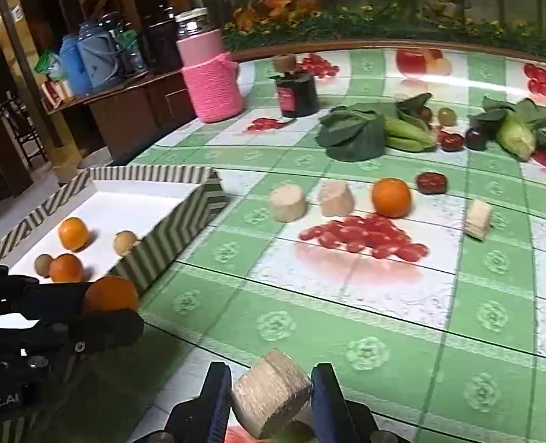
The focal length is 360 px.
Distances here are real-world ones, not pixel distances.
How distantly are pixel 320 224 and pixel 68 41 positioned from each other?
1826mm

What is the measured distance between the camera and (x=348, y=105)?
51.2 centimetres

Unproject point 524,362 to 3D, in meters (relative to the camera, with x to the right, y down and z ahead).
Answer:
(0.140, 0.071, 0.149)

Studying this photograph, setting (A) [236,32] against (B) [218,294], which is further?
(A) [236,32]

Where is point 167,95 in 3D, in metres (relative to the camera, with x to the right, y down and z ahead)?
(-0.457, -0.572, 1.460)

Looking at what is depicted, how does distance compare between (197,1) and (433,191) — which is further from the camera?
(197,1)

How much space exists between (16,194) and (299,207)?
12.814ft

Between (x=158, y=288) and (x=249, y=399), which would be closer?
(x=249, y=399)

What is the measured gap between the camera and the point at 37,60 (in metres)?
1.598

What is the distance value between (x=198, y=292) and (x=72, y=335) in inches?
4.77

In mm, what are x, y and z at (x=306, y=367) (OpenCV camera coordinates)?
(18, 78, 178)

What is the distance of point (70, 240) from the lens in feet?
1.017

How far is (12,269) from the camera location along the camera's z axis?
1.068 ft

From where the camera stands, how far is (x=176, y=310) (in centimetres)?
23.1

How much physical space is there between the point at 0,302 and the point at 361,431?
17.7cm

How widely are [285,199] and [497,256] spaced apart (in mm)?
167

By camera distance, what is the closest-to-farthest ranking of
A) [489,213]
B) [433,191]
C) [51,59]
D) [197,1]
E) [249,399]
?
[249,399]
[489,213]
[433,191]
[197,1]
[51,59]

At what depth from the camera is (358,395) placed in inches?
6.24

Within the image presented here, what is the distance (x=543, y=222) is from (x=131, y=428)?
1.092ft

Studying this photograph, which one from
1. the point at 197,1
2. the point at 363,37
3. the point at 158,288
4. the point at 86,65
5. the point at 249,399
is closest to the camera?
the point at 249,399

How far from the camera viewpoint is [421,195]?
28.7cm

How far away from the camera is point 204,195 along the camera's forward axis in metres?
0.297

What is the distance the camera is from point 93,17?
5.321ft
